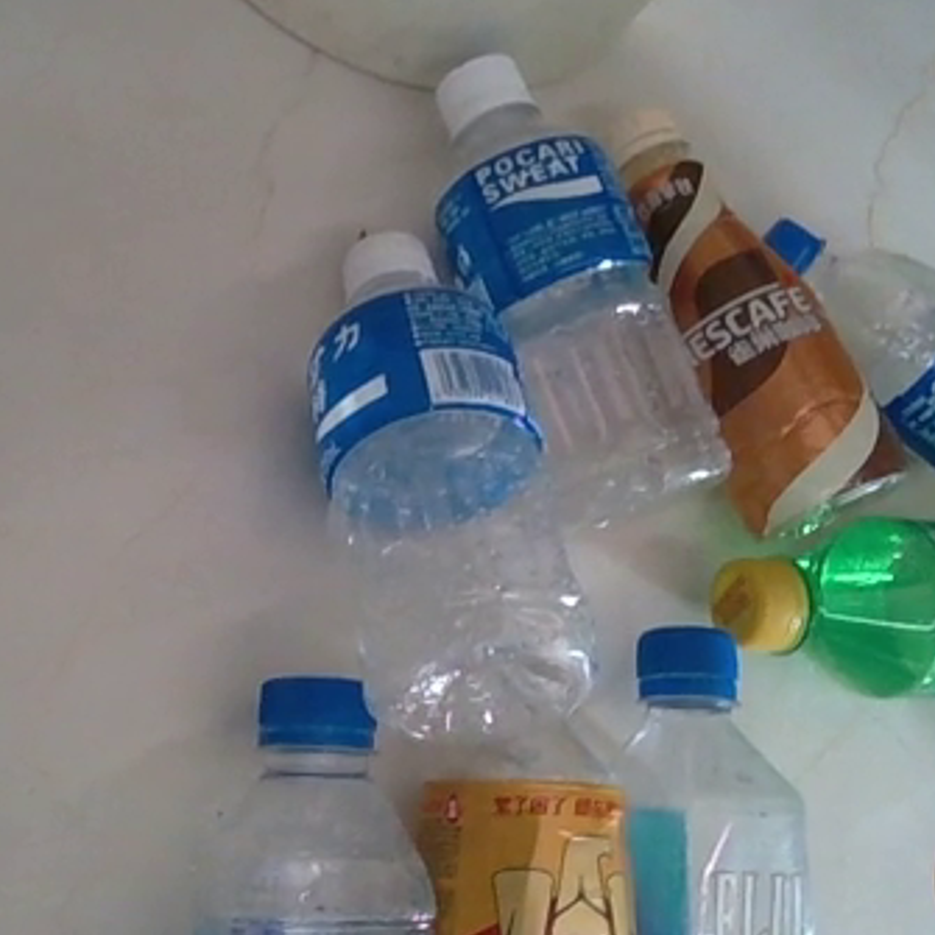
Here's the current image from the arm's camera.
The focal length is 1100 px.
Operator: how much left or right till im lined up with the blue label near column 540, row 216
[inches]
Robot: right: 2
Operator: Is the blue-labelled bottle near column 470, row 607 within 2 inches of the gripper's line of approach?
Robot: No
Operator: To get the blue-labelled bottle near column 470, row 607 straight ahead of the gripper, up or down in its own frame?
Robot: down
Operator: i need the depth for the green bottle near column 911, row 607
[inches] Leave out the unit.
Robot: 14
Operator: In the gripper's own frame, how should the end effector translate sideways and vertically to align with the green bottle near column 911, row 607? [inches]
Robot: right: 7, down: 5
